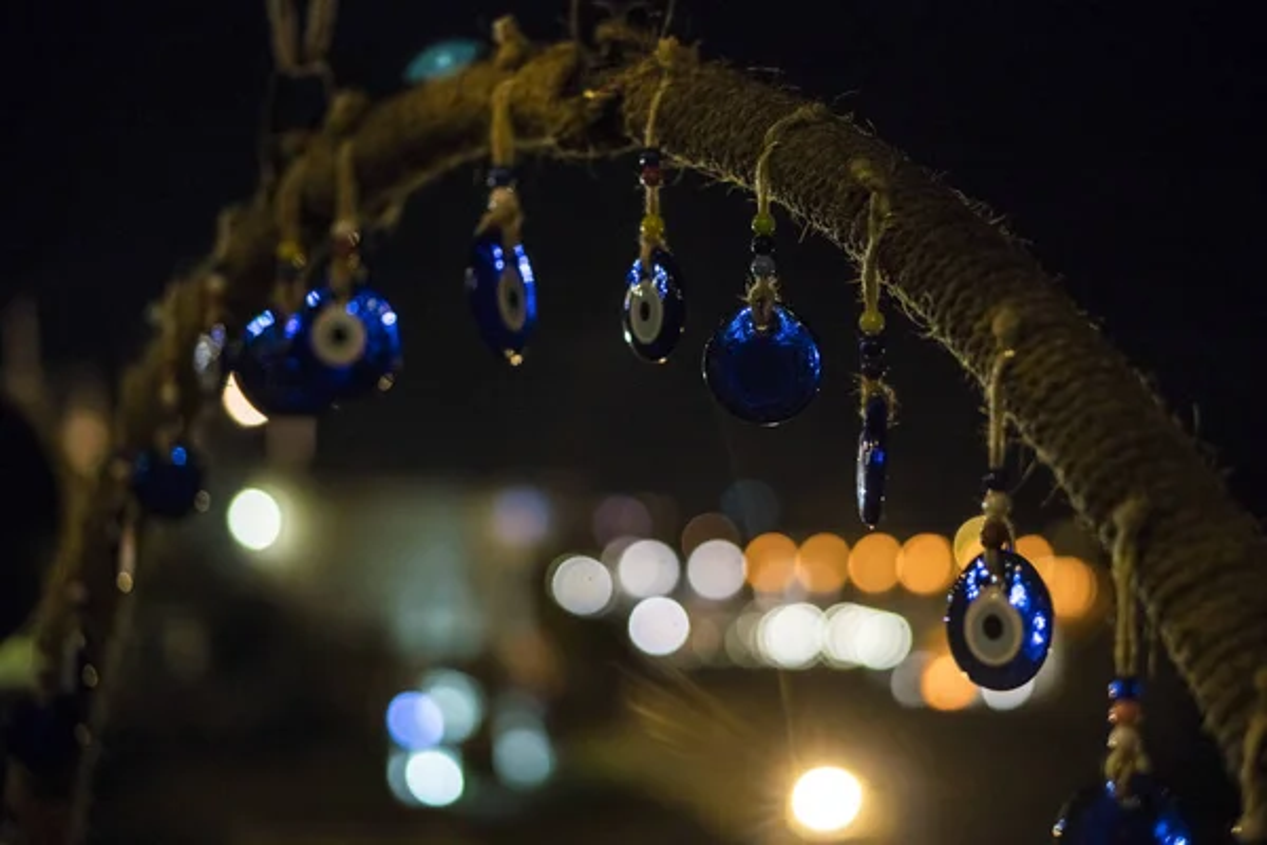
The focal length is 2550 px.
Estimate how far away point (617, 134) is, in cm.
105.6
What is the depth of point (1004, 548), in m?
0.89
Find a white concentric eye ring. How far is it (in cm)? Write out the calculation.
Location: (993, 628)
Endpoints: (987, 590), (997, 666)
Span in pixels = √((997 − 987)² + (666 − 590)²) = 77 px
Real span ≈ 2.7 cm
Depth = focal length × real span ÷ span in pixels = 2550 × 2.7 ÷ 77 = 89.4 cm
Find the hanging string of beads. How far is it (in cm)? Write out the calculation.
Location: (997, 575)
Endpoints: (997, 689), (1001, 309)
Span in pixels = √((1001 − 997)² + (689 − 309)²) = 380 px
Real span ≈ 13.2 cm
Depth = focal length × real span ÷ span in pixels = 2550 × 13.2 ÷ 380 = 88.6 cm
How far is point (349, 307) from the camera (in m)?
1.10
